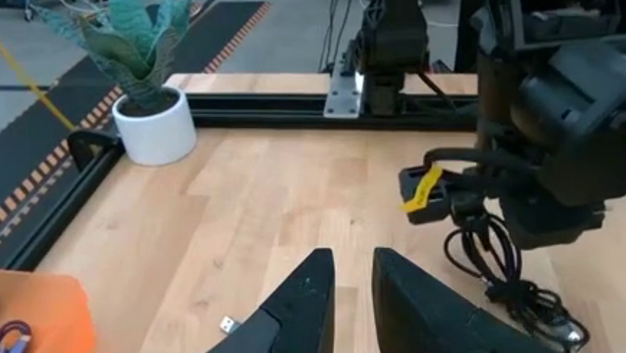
Depth of the potted plant at (147, 92) from the viewer in cm? Answer in a sentence.
=> I'd say 61.4 cm.
how far away is the point at (485, 160) from the camera in this shot
Report lengths in cm. Tell me briefly.
=> Roughly 34.0 cm.
I'd like the distance from the camera to the point at (418, 349). Report lengths in cm. Tell me briefly.
=> Somewhere near 7.2 cm.
Work out which of the point at (550, 211) and the point at (218, 205) is closer to the camera. Answer in a sentence.
=> That's the point at (550, 211).
Estimate the distance from the camera to the point at (82, 330). Report lengths in cm. Tell me briefly.
=> Depth: 39.5 cm.
Which one is farther, camera-wise: the point at (386, 303) or the point at (399, 239)? Answer in a sentence.
=> The point at (399, 239), it's more distant.
